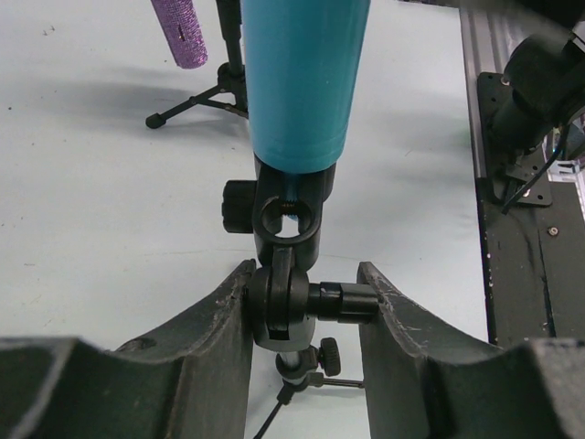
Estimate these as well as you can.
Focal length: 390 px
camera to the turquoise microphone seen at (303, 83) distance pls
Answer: 3.9 in.
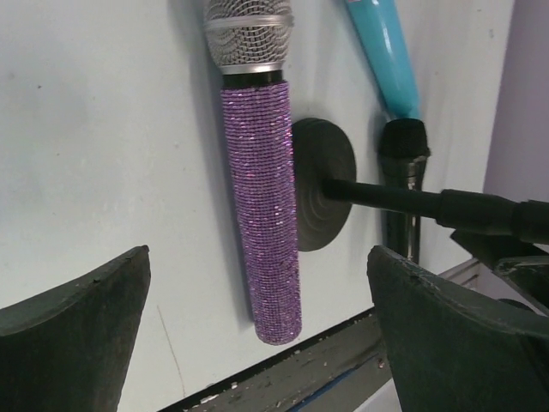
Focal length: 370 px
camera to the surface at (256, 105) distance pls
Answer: 8.1 in.
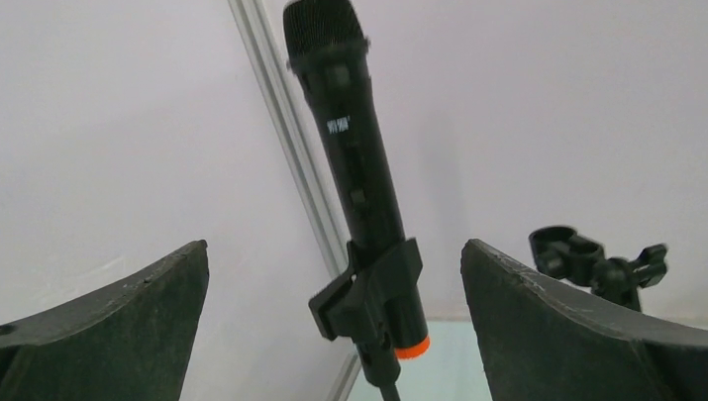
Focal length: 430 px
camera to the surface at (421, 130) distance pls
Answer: 22.3 in.
